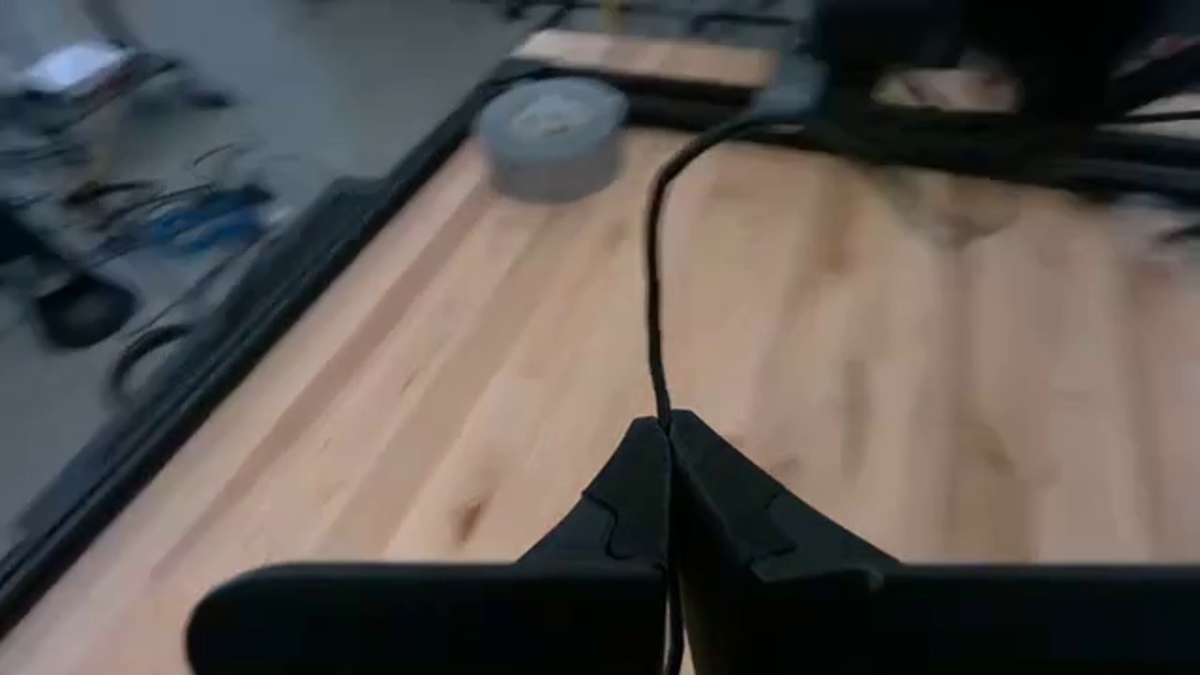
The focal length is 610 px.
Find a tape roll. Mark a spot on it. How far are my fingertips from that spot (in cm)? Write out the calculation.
Where the fingertips would meet: pixel (661, 449), depth: about 11.0 cm
Tape roll: pixel (548, 124), depth: about 56.2 cm
Ahead = object depth - fingertip depth = 56.2 - 11.0 = 45.2 cm
Right of the fingertips: about -6.2 cm
Down from the fingertips: about -22.2 cm
Distance = sqrt(ahead^2 + right^2 + down^2) = sqrt(45.2^2 + (-6.2)^2 + (-22.2)^2) = 50.7 cm
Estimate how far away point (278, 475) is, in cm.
40.0
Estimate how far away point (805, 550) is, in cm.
6.1
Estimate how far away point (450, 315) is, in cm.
47.8
